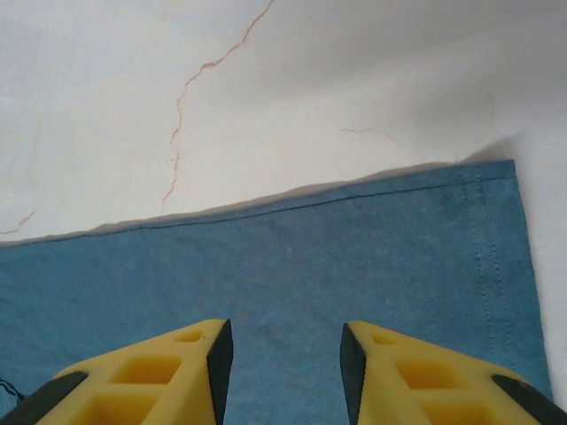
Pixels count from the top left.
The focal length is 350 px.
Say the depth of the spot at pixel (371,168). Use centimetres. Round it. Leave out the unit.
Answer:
15
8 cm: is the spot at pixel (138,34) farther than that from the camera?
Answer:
yes
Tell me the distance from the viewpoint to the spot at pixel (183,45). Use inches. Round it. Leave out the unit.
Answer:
7
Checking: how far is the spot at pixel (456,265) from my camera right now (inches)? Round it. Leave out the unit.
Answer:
6
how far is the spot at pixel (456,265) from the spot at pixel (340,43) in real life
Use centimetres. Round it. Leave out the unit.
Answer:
10
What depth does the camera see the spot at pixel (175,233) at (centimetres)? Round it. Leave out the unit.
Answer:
20
